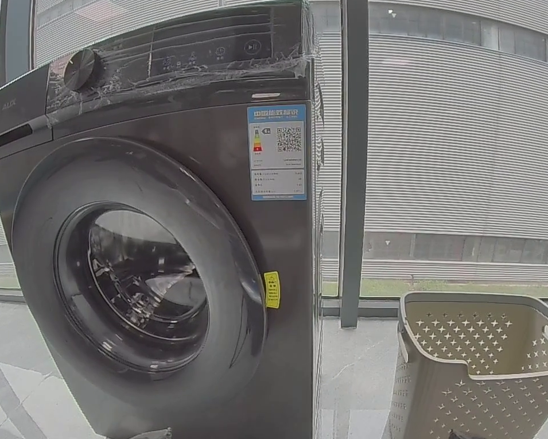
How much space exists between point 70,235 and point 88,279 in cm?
10.4

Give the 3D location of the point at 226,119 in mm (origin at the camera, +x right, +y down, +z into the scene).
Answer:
(-55, -118, 350)

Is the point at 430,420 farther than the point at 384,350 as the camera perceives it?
No

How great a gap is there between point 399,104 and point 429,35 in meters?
0.269

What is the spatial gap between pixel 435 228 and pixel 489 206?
0.793 feet

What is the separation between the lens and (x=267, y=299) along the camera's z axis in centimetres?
39.8

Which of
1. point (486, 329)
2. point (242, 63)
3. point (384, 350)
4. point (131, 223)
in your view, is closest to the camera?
point (242, 63)

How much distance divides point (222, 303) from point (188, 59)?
0.320 metres

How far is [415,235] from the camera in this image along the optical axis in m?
1.074

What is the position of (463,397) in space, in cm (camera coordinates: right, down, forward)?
(33.2, 29.9, 39.6)

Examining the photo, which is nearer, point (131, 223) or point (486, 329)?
point (131, 223)

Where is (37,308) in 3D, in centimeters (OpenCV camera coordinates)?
(-43.0, 13.6, 44.3)

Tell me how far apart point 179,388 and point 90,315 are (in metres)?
0.219

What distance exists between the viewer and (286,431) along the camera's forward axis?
46.1 cm

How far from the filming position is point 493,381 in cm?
37.5

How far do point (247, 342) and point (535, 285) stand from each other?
138.7 cm

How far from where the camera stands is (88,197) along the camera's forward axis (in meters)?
0.420

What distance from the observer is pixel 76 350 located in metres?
0.493

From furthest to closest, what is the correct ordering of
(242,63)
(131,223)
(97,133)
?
(131,223), (97,133), (242,63)

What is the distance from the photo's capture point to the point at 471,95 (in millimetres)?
908

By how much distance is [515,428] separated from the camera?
38.9 cm

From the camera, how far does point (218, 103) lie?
1.138 ft

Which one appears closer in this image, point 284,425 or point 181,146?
point 181,146
